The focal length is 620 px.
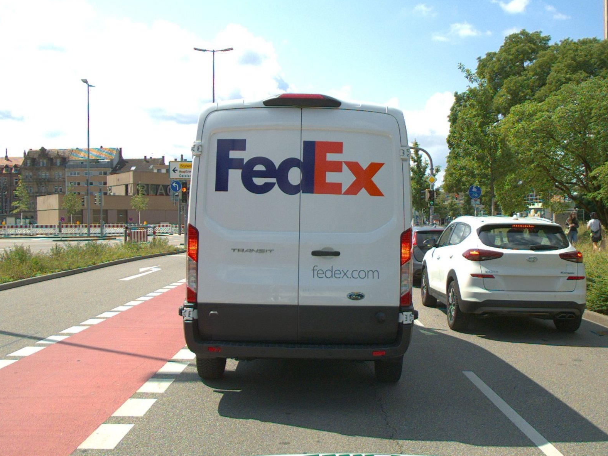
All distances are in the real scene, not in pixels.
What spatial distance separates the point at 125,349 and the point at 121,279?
29.0ft

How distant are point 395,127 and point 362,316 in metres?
1.54

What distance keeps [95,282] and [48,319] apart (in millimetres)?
5628

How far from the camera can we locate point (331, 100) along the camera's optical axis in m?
5.18

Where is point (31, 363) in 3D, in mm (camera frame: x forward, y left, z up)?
(6757, 2920, -1387)

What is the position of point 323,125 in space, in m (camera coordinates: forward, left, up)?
(5.24, -0.16, 0.82)

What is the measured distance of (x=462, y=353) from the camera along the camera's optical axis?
748 centimetres

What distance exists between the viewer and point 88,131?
52.8 metres

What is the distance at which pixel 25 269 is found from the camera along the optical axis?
1565cm

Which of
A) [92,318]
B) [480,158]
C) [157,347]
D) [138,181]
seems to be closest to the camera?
[157,347]

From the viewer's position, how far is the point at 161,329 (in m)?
8.94

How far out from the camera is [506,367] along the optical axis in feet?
22.3

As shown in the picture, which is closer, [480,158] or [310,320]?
[310,320]

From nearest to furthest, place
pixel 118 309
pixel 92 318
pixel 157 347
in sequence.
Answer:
1. pixel 157 347
2. pixel 92 318
3. pixel 118 309

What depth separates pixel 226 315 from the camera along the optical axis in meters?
5.09

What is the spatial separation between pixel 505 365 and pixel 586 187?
2900 centimetres

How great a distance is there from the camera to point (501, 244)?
1044cm

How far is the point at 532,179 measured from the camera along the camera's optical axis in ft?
111

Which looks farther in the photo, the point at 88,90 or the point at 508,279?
the point at 88,90

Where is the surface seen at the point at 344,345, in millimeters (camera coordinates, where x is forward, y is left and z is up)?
(5048, -326, -908)

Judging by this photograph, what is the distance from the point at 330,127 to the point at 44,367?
381 centimetres

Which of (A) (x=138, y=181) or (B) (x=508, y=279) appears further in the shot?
(A) (x=138, y=181)

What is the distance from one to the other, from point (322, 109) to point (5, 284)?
10.5 meters
